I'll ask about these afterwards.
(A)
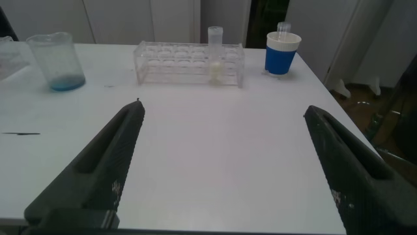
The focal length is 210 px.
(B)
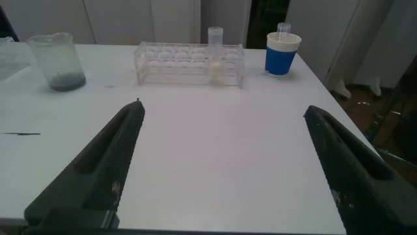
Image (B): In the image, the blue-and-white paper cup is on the right.
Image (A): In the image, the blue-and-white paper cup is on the right.
